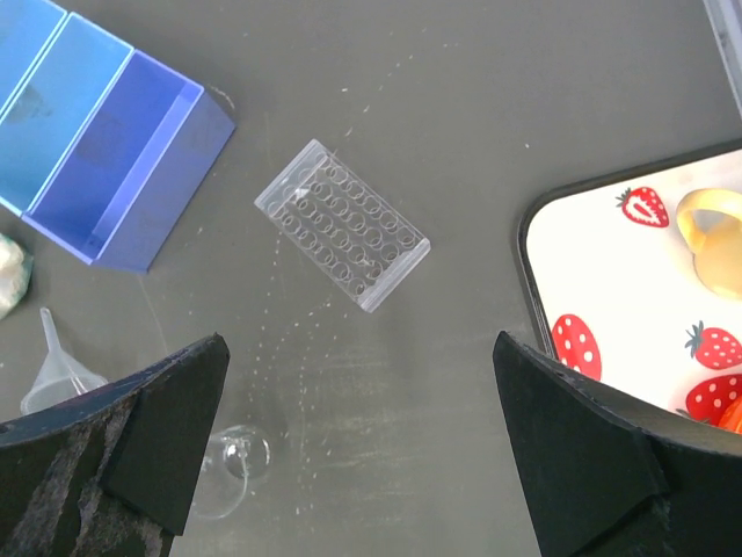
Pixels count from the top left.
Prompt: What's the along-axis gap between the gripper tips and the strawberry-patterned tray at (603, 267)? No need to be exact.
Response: Close to 16 cm.

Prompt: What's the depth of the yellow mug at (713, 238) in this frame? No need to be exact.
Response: 32 cm from the camera.

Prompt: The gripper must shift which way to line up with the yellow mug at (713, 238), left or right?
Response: I'm going with right.

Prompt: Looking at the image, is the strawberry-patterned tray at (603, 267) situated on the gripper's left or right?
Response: Right!

